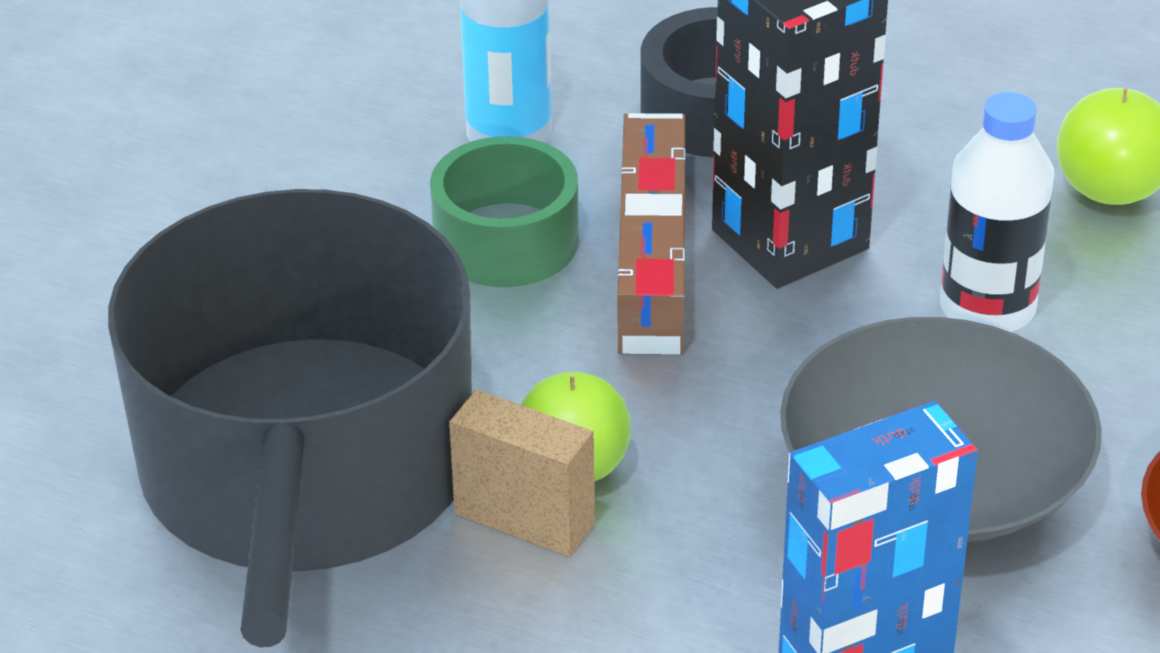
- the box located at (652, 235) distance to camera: 1.64 metres
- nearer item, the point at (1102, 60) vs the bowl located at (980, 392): the bowl located at (980, 392)
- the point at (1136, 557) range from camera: 1.49 metres
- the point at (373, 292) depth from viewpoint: 1.60 metres
